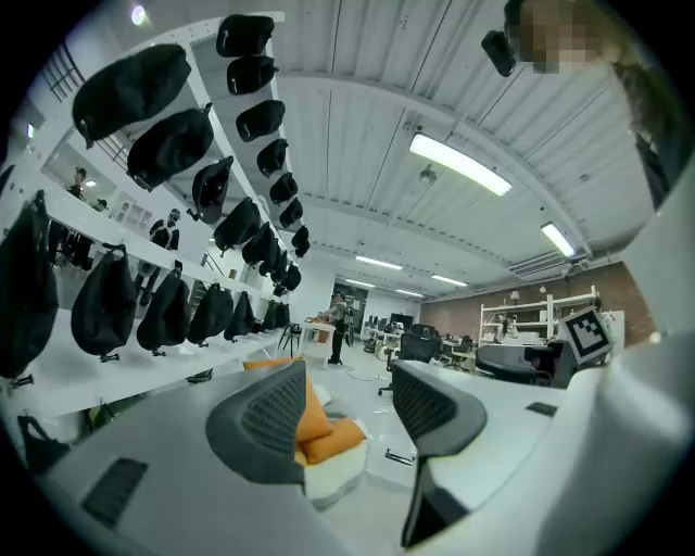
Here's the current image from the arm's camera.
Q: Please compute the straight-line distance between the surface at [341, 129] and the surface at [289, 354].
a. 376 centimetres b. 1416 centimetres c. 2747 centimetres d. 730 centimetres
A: a.
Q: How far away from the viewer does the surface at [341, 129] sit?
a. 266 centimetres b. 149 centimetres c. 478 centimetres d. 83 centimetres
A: b.
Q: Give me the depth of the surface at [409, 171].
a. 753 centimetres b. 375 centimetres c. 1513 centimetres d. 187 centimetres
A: d.
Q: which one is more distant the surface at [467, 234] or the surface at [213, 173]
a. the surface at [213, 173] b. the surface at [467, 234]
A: b.
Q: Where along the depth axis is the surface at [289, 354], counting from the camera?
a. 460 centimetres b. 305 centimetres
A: b.
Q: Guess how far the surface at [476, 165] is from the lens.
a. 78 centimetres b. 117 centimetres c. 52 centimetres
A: b.
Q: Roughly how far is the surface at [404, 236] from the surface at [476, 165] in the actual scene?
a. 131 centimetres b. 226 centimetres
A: b.
